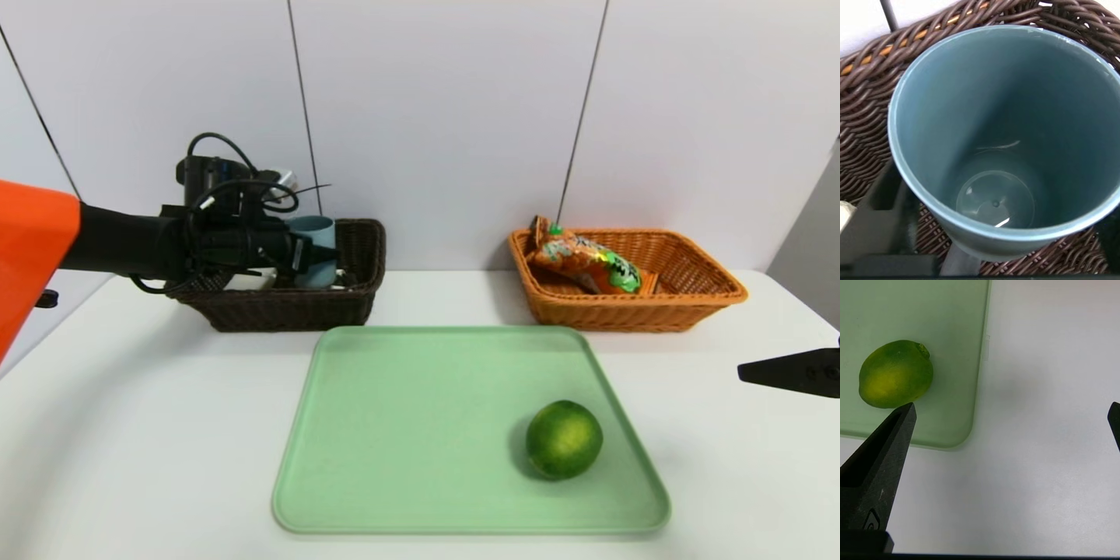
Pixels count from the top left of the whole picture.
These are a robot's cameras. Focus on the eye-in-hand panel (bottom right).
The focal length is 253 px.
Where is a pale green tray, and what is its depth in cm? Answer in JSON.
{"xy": [948, 408], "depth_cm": 30.5}
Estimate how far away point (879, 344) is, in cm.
31.7
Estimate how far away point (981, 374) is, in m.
0.302
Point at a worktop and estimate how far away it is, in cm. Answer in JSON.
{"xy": [1050, 467], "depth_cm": 29.0}
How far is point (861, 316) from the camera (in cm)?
32.1
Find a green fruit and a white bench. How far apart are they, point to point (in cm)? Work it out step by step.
Green fruit: pixel (896, 374), depth ≈ 25.1 cm
White bench: pixel (1034, 483), depth ≈ 29.1 cm
Gap in the image plane ≈ 18.6 cm
Depth gap = 29.1 - 25.1 = 4.0 cm
Straight-line distance = √(gap in the image plane² + depth gap²) = √(18.6² + 4.0²) = 19.0 cm
